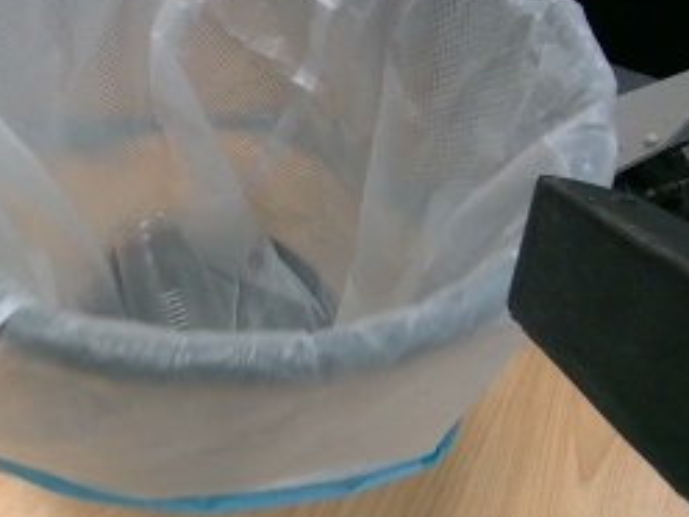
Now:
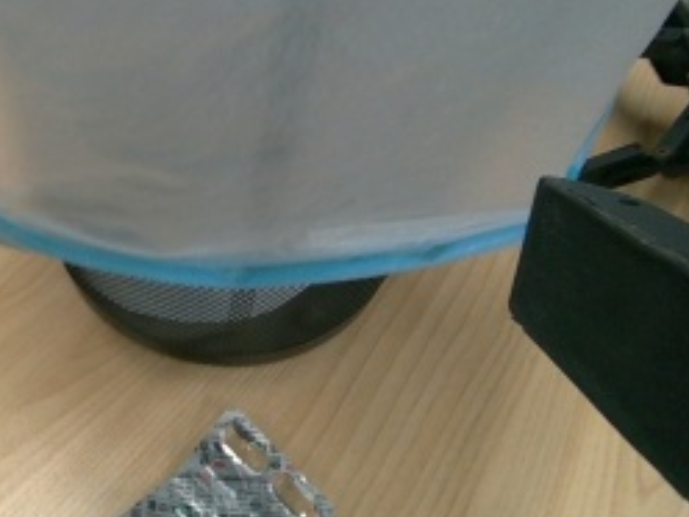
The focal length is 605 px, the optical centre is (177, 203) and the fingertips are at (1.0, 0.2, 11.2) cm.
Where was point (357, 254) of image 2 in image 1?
[293, 487]
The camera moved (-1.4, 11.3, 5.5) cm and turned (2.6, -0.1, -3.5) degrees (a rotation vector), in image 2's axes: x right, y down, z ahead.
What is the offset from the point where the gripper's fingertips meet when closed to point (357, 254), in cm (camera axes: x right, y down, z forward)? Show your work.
Match in image 1: (293, 487)
Lens distortion: small
Corrected for the turn = (293, 487) rotated by (-2.6, 0.1, 3.5) degrees = (278, 528)
Parallax in y = 528 - 254 = 274 px
Pixels from centre = 528 - 203 = 325 px
Depth = (focal length · move down - pixels from centre · move ahead) / parallax = (605 · 11.3 - 325 · 5.5) / 274 = (6836.5 - 1787.5) / 274 = 5049 / 274 = 18.4 cm
Right of the camera = (x - centre x) · depth / focal length = (357 - 177) · 18.4 / 605 = 5.5 cm
Down from the camera = (y - centre y) · depth / focal length = (254 - 203) · 18.4 / 605 = 1.6 cm
Offset = (right, down, depth) - fingertips = (5.5, 1.6, 18.4) - (1.0, 0.2, 11.2) = (4.5, 1.4, 7.2) cm
Between the fingers? no
